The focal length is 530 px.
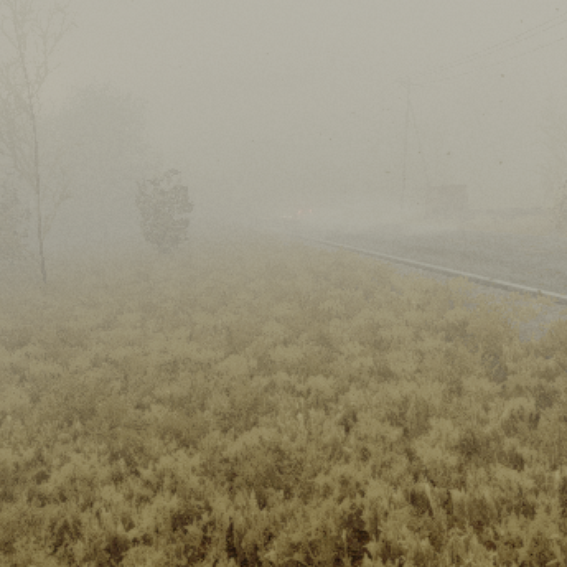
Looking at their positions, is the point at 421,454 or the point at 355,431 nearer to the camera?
the point at 421,454

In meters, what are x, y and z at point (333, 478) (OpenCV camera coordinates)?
(0.52, 1.88, 5.46)

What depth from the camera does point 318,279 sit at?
1771 cm

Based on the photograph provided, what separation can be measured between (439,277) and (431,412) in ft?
33.6

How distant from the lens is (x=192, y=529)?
522cm

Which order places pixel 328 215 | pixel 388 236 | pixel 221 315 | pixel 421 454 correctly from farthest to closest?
1. pixel 328 215
2. pixel 388 236
3. pixel 221 315
4. pixel 421 454

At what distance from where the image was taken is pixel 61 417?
8095mm

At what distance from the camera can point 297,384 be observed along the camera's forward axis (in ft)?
26.0

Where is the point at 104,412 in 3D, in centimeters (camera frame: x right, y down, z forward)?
(-250, 177, 806)

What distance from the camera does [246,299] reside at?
1498cm

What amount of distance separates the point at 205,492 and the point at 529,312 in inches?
329

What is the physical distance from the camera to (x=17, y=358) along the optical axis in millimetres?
11582

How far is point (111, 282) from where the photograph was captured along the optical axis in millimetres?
20498

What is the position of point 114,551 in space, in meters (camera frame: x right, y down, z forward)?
(-1.55, 2.46, 5.49)

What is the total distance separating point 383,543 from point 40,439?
15.1ft

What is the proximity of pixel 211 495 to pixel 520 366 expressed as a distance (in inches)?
197

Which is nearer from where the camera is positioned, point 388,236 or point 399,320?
point 399,320

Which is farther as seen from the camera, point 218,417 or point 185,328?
point 185,328

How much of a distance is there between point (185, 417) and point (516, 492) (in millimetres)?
3901

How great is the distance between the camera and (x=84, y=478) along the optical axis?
660 cm

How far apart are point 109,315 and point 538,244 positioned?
1505 centimetres

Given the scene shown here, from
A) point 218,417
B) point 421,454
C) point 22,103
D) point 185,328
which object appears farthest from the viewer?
point 22,103

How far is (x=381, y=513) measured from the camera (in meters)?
5.19
